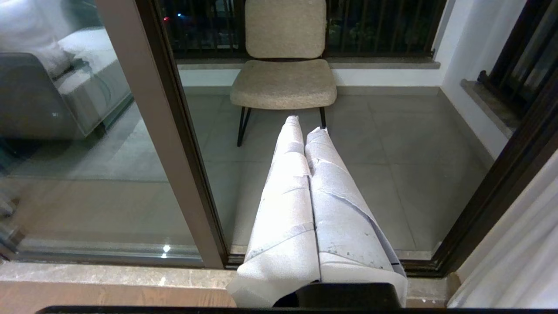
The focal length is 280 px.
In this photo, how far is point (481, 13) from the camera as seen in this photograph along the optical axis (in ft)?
6.005

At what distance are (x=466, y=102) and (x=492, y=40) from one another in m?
0.426

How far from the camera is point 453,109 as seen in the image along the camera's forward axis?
6.913 ft

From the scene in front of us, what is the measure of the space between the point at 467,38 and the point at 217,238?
7.013 ft

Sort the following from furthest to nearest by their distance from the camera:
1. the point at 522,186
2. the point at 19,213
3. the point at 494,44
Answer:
the point at 494,44
the point at 19,213
the point at 522,186

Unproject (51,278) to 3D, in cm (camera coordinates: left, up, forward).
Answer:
(102.4, -51.1, 128.0)

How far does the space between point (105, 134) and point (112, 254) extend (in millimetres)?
746

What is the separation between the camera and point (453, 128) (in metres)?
1.966

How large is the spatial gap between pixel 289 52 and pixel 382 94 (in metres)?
0.837

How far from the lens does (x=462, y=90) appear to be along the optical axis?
204.4cm

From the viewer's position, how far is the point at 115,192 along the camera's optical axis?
98.4 cm

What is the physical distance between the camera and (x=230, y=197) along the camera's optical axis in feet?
5.467

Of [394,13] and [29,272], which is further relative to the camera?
[394,13]

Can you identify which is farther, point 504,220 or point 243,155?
point 243,155

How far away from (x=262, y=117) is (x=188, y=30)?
93.9 cm

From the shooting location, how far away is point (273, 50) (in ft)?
6.598

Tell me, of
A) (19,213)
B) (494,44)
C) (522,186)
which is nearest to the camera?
(522,186)

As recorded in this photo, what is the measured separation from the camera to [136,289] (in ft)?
4.022

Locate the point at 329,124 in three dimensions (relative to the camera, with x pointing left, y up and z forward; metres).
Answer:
(-0.369, 0.295, 2.034)

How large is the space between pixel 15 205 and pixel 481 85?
255.3 cm

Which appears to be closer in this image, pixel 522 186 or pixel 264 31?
pixel 522 186

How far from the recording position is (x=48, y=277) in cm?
128.7

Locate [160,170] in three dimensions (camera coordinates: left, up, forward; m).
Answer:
(0.370, -0.016, 0.890)
